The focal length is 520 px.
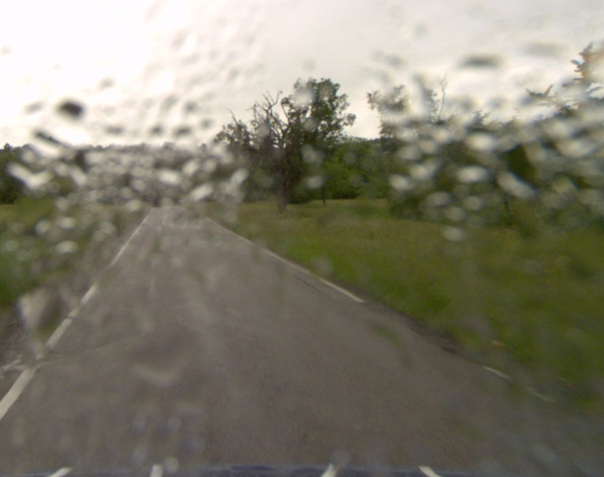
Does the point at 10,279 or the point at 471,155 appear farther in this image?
the point at 471,155

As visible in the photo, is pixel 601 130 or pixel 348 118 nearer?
pixel 601 130

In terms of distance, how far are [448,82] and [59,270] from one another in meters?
26.1

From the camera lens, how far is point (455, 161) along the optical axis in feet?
96.9

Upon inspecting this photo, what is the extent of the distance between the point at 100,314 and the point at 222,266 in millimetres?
6923

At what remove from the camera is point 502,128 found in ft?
105

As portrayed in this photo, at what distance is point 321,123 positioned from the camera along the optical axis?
35.5 meters

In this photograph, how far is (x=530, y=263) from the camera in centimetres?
1345

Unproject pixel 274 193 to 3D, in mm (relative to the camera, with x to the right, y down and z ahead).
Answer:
(-2156, -3110, 36519)

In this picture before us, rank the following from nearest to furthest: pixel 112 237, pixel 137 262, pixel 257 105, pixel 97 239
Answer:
1. pixel 137 262
2. pixel 97 239
3. pixel 112 237
4. pixel 257 105

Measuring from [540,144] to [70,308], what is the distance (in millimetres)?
29546

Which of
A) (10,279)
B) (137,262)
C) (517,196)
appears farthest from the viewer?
(517,196)

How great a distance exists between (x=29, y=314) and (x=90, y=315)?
96 cm

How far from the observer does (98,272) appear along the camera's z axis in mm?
11899

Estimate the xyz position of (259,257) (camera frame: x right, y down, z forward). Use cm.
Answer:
(-146, 60, 1681)

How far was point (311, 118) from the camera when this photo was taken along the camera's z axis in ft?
129

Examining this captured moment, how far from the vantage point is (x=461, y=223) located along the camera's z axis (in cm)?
2494

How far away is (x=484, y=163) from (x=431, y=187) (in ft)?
26.1

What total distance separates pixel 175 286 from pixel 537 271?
6.87 m

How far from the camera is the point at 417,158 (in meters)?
31.6

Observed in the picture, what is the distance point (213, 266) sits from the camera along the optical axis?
14130 millimetres

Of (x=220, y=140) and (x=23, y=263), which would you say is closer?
(x=23, y=263)

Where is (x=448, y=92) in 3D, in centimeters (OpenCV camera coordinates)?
(753, -805, 3135)
